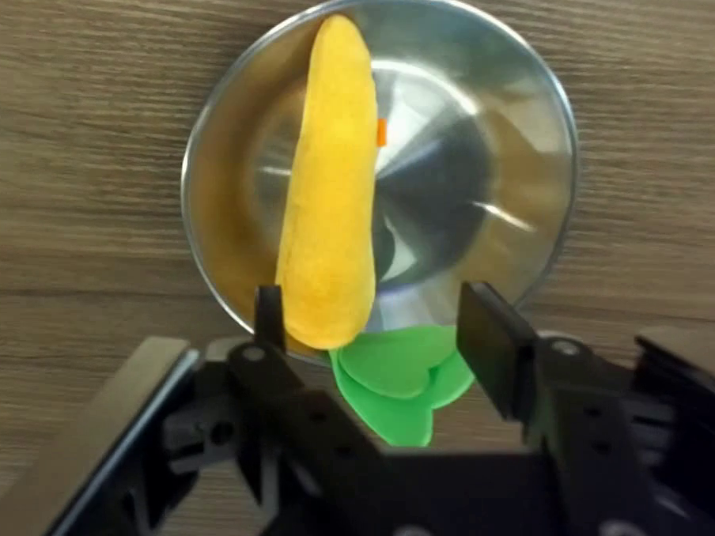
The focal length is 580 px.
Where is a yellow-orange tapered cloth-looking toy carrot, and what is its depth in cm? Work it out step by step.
Location: (327, 256)
Edges: (324, 349), (329, 18)
Apparent size = √((329 − 324)² + (349 − 18)²) = 331 px
Actual size ≈ 10.7 cm
Distance = focal length × actual size / apparent size = 580 × 10.7 / 331 = 18.7 cm
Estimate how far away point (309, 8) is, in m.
0.204
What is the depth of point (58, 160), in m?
0.226
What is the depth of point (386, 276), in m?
0.239
